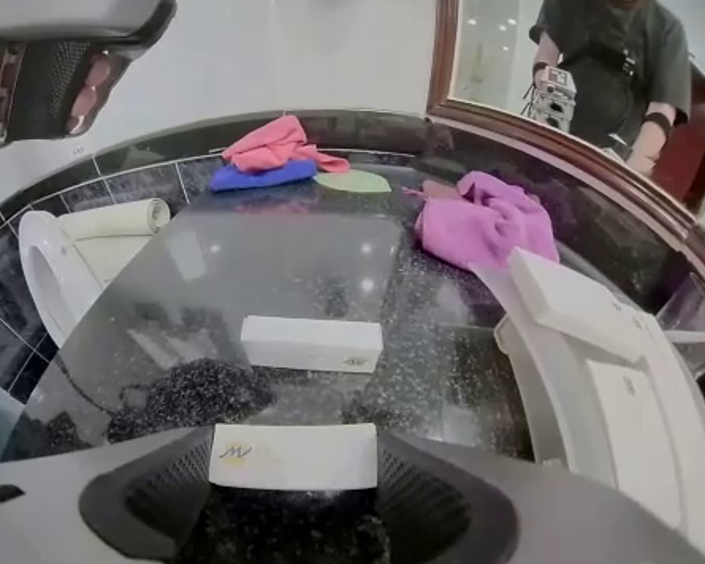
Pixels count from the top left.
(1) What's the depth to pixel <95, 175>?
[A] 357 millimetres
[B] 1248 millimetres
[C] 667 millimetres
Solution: A
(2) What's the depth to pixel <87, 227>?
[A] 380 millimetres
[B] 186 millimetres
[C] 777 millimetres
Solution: A
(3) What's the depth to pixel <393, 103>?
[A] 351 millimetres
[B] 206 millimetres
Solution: A
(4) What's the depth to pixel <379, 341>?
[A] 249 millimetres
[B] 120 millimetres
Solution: B
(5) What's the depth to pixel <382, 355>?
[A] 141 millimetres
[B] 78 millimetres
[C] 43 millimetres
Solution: A
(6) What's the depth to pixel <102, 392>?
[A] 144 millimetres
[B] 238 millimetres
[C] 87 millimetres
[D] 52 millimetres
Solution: C
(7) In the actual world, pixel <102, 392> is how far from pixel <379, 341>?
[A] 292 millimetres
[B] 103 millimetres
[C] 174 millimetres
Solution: C
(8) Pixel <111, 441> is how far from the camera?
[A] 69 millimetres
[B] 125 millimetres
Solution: A
